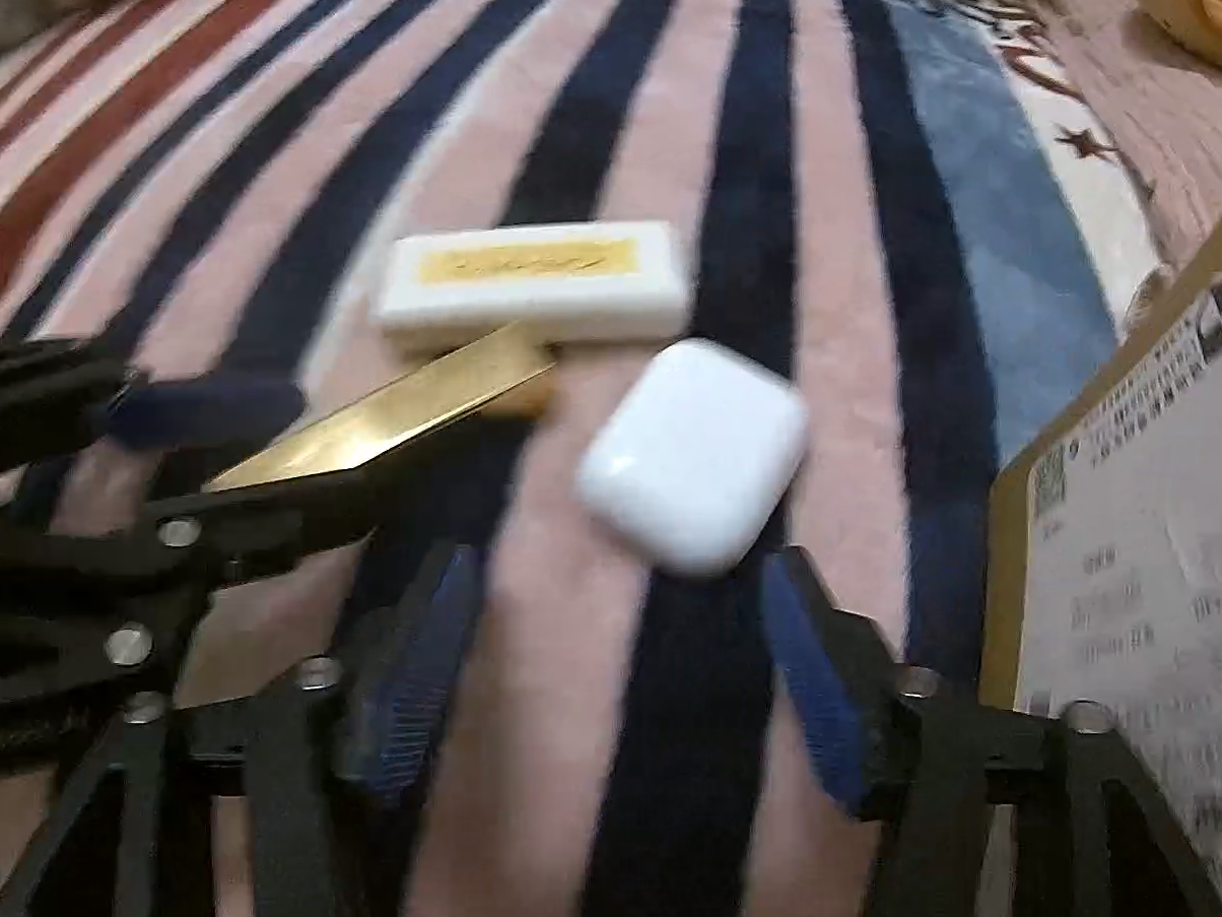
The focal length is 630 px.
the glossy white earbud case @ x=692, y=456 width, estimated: 1.7 inches
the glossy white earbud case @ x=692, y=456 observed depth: 5.3 inches
